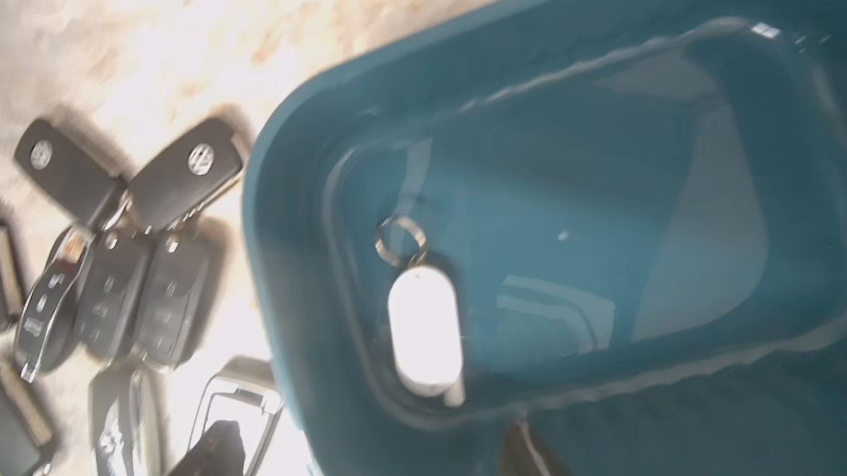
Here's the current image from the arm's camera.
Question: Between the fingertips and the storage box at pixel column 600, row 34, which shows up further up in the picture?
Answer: The storage box at pixel column 600, row 34.

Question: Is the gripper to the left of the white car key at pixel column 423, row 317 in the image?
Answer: Yep.

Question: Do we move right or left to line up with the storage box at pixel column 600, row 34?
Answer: Right.

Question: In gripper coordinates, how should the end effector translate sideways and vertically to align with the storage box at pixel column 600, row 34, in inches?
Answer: 3.8 inches to the right / 2.4 inches up.

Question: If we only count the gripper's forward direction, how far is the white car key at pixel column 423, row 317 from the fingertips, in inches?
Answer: Around 3.4 inches.

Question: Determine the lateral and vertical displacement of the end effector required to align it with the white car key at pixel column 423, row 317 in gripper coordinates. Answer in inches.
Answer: 0.9 inches to the right / 1.9 inches down.

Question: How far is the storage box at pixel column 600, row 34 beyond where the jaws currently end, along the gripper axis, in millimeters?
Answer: Around 128 millimeters.

